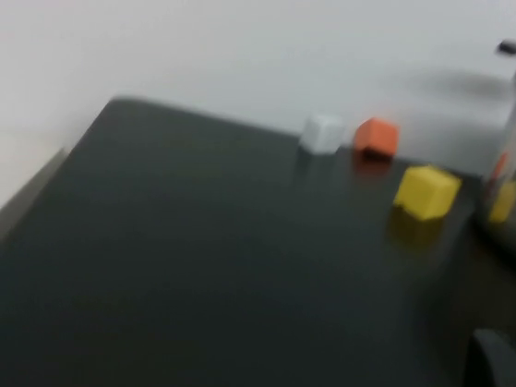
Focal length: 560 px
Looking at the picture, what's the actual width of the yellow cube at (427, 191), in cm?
5.0cm
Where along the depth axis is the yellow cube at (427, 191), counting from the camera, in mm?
494mm
